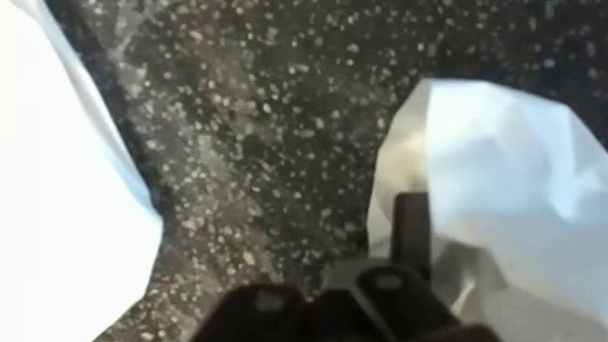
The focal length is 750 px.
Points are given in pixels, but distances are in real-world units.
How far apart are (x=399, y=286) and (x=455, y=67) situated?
6.1 cm

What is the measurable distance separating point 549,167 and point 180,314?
0.427ft

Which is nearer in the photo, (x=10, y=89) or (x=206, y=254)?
(x=10, y=89)

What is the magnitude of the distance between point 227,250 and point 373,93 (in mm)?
66

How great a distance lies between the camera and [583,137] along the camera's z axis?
0.485ft

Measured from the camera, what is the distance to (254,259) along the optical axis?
210 mm

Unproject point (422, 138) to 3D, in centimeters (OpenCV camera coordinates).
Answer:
(2.6, -0.7, 16.1)

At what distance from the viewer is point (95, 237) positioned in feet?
0.655

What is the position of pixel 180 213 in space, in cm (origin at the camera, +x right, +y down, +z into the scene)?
(-3.3, 1.1, 21.4)

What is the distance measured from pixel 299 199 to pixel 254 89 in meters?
0.031

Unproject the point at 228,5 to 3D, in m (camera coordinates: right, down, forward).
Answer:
(-0.017, -0.038, 0.177)

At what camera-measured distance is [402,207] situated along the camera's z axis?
0.503 feet

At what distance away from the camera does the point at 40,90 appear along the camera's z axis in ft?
0.605

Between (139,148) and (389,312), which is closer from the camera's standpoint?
(389,312)

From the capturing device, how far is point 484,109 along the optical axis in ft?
0.494

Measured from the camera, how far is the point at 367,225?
7.51 inches

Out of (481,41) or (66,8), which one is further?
(66,8)

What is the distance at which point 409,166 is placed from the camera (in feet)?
0.550

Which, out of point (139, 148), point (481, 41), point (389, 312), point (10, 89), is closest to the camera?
point (389, 312)

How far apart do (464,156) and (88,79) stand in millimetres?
98

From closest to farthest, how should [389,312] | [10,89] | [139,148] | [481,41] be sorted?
1. [389,312]
2. [481,41]
3. [10,89]
4. [139,148]

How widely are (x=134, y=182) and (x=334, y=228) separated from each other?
0.051m

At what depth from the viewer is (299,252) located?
0.203 meters
